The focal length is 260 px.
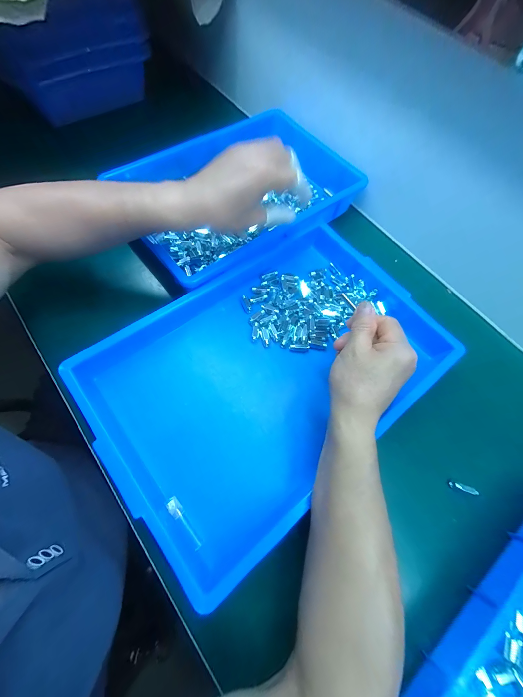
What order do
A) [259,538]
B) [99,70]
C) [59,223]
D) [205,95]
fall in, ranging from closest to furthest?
1. [259,538]
2. [59,223]
3. [99,70]
4. [205,95]

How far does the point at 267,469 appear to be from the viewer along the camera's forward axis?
11.43 inches

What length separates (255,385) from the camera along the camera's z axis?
34.0cm

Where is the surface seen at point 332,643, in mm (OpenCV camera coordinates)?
(56, 235, 197)

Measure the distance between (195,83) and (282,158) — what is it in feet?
1.66

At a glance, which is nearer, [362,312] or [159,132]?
[362,312]

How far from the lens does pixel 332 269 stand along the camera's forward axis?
427 millimetres

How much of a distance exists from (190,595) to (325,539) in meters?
0.13

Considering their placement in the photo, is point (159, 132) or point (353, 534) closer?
point (353, 534)

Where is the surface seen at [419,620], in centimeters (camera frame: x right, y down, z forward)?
(17.1, 29.6, 27.1)

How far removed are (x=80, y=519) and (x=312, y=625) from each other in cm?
26.3

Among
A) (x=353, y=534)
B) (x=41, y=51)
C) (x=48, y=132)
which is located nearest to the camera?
(x=353, y=534)

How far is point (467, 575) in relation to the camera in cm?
27.7

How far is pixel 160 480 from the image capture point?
283 millimetres

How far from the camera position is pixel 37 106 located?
0.49 m

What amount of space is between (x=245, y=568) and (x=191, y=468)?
112 mm

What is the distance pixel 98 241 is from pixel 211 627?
429mm

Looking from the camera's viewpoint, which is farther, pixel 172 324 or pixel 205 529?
pixel 172 324

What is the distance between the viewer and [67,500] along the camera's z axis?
286mm

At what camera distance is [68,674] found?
161 millimetres

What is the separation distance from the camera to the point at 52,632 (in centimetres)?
17.0

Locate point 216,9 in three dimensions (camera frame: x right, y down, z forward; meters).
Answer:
(-0.081, -0.597, 0.478)

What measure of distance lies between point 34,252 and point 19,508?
0.878 feet
